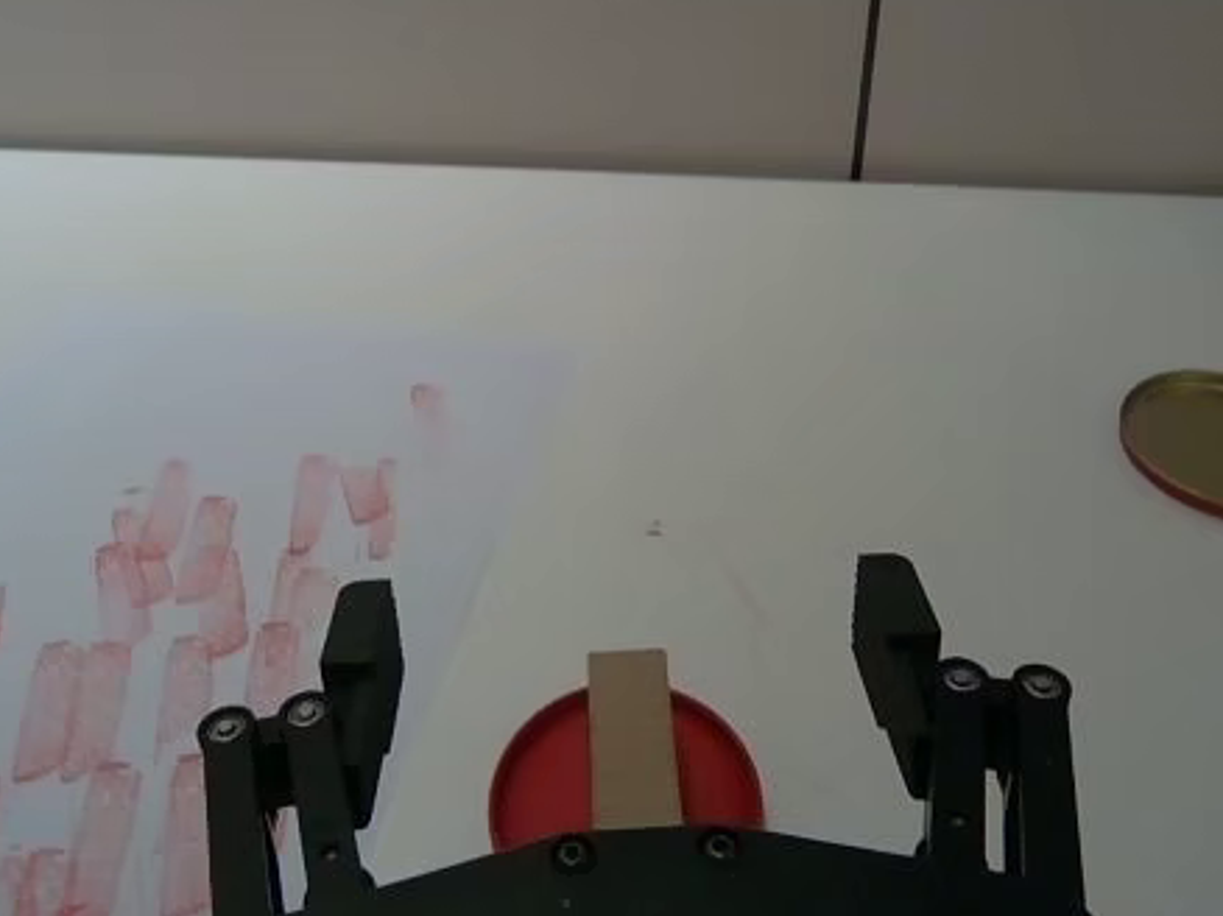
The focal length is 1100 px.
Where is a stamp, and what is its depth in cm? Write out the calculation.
Position in the image: (629, 733)
Edge pixels: (591, 741), (675, 736)
Size in the image = sqrt((675 - 591)**2 + (741 - 736)**2) = 84 px
Actual size ~ 1.8 cm
Depth = focal length * actual size / size in the image = 1100 * 1.8 / 84 = 23.6 cm
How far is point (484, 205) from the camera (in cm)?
46.8
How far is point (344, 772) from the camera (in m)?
0.139
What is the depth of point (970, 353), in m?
0.389
